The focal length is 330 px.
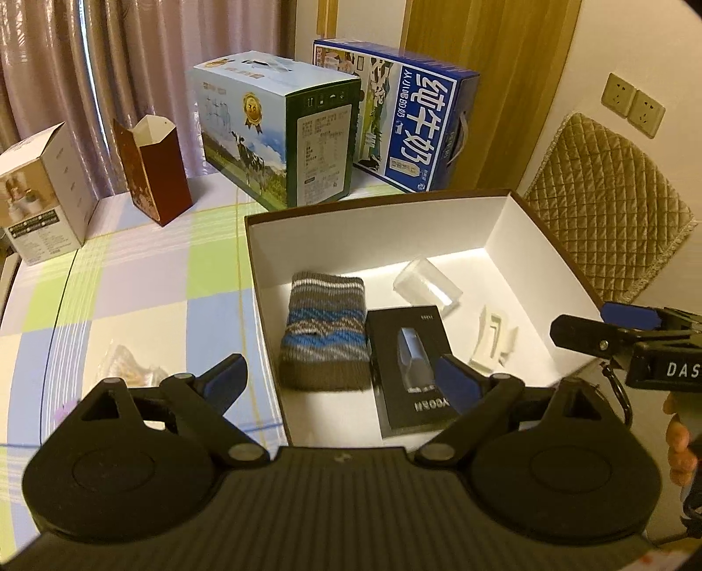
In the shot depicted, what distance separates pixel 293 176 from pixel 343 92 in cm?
13.1

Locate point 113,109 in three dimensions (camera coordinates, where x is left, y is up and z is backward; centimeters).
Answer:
(90.4, 67.2, -92.7)

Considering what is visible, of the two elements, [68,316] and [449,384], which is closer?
[449,384]

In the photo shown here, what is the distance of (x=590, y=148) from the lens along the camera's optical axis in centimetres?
57.1

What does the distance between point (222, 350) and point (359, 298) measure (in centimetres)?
16.7

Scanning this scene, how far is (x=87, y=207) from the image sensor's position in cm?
44.5

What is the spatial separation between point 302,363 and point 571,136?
2.629ft

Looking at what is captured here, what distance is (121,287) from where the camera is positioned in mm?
380

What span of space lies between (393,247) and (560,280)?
219 millimetres

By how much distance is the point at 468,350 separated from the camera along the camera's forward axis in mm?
366

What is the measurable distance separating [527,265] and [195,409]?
430mm

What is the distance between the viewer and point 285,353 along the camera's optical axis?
1.055 ft

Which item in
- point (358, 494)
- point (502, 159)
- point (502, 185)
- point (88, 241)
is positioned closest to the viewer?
point (358, 494)

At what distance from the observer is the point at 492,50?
0.514 meters

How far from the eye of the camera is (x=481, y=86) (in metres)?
0.582

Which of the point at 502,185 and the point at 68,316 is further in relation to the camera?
the point at 502,185

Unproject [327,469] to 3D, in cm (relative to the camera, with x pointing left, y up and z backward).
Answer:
(0.3, -3.6, -5.5)

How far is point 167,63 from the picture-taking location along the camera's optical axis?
916 mm

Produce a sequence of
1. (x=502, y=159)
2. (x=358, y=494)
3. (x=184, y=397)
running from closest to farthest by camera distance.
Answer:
(x=358, y=494)
(x=184, y=397)
(x=502, y=159)

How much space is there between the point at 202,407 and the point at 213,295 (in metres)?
0.338

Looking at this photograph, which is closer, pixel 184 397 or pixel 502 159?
pixel 184 397

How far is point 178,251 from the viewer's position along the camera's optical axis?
430 mm

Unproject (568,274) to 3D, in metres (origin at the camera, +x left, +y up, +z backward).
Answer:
(-0.267, 0.006, -0.323)
